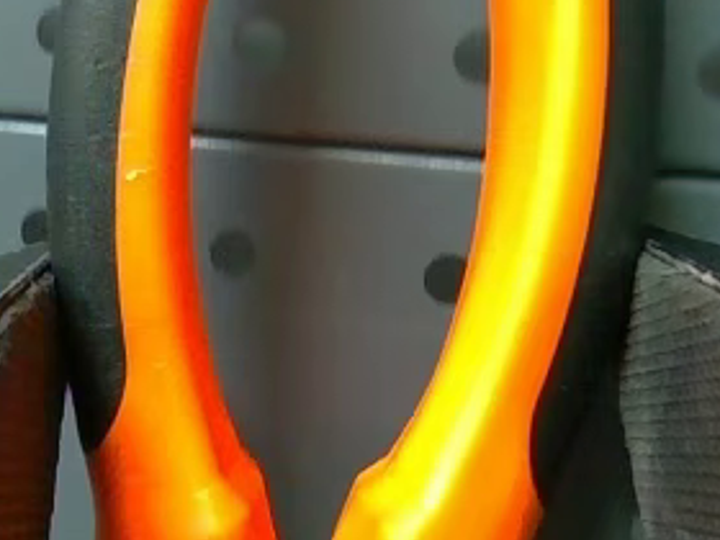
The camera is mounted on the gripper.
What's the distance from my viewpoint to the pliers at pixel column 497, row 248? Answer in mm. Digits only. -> 88
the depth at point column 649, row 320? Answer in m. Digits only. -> 0.090
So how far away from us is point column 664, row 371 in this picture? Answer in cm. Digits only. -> 8.8
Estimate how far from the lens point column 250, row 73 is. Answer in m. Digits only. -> 0.121
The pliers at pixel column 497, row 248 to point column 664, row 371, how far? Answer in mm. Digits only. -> 17
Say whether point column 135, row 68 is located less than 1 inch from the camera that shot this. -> no
